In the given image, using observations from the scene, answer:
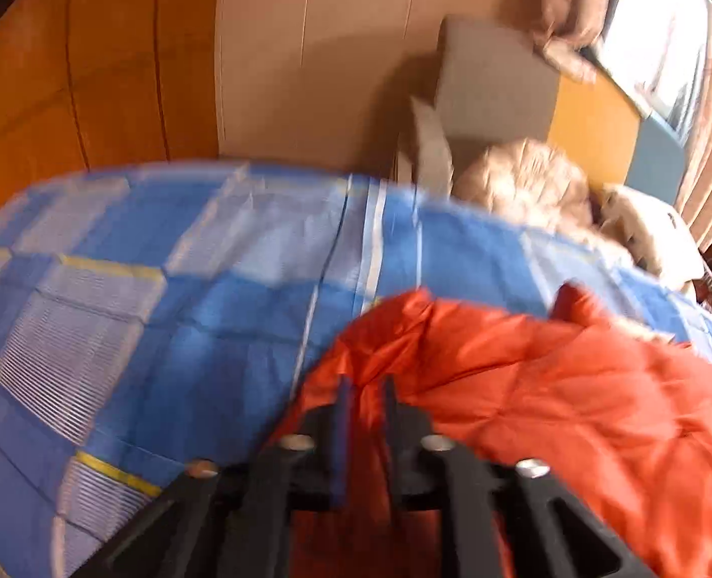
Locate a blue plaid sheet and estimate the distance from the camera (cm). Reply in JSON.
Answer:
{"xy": [160, 299], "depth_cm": 20.1}

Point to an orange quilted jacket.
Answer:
(588, 399)

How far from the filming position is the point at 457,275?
0.249m

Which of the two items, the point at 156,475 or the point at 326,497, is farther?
the point at 156,475

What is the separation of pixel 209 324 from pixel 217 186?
0.631 feet

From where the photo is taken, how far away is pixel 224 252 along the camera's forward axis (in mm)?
239

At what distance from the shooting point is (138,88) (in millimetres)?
674

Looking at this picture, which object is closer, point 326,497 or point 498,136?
point 326,497

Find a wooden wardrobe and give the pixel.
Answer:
(85, 72)

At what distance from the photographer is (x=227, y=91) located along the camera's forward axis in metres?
1.109

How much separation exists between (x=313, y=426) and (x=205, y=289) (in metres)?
0.162

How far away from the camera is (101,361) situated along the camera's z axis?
0.159m

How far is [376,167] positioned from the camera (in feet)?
4.239

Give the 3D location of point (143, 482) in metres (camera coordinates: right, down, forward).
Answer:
(-0.117, 0.102, 0.114)

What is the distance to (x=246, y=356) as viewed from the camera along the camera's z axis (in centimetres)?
17.7

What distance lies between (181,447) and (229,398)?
41mm

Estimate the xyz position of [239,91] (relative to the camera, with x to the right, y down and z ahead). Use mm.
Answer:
(-515, -888, 1108)

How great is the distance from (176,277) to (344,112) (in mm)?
1172

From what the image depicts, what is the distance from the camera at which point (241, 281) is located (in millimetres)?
218

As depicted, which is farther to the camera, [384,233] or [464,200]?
[464,200]
